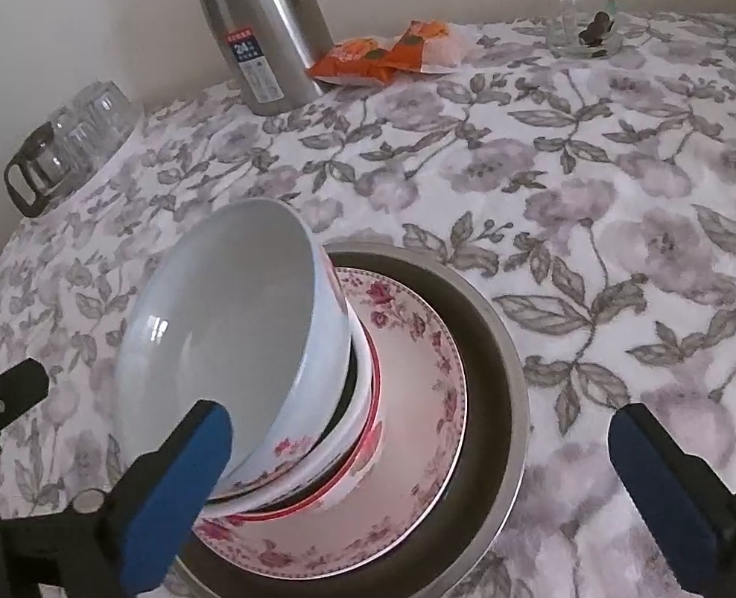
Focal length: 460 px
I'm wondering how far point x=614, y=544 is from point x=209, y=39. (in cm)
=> I'd say 76 cm.
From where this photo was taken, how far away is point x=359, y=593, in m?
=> Somewhere near 0.18 m.
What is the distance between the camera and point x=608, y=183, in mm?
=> Close to 294 mm.
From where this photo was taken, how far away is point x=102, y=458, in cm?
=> 31 cm or so.
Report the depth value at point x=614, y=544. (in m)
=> 0.18 m or so.
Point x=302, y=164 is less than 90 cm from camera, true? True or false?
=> true
